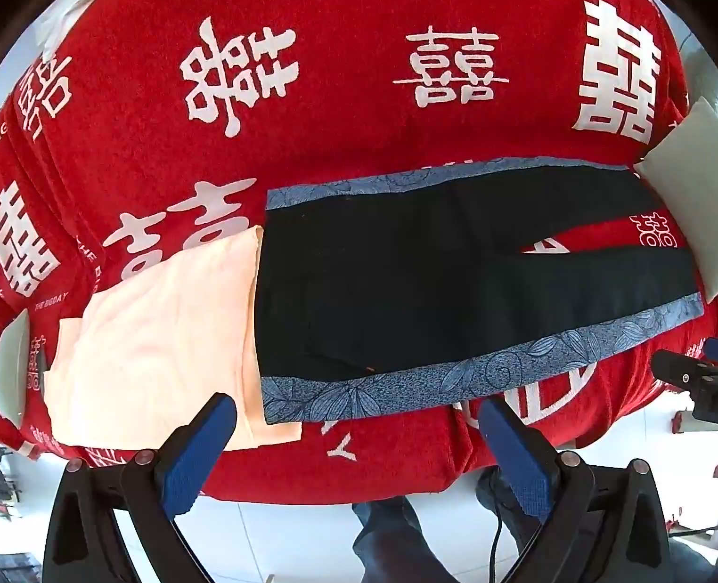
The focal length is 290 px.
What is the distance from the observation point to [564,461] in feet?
0.213

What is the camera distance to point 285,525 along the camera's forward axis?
68.7 centimetres

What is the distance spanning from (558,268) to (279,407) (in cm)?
39.6

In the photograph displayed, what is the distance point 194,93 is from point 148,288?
33.6 centimetres

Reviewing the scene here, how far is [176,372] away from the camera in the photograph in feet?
1.168

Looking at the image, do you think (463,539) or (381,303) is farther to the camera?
(463,539)

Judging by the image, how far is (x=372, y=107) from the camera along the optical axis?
358 millimetres

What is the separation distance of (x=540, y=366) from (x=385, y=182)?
0.351 meters

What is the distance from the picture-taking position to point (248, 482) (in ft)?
1.054

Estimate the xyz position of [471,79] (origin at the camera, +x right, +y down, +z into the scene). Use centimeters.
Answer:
(16.2, -30.8, 31.3)

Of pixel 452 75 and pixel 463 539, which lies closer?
pixel 452 75

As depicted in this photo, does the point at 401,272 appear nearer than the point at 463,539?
Yes

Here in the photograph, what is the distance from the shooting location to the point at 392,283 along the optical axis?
1.156 feet

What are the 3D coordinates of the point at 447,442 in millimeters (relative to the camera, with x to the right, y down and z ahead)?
(110, 183, 310)

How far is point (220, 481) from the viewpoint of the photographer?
323 mm

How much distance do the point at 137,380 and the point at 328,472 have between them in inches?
13.55

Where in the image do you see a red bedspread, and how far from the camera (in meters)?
(353, 108), 0.358 meters

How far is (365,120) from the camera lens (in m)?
0.379
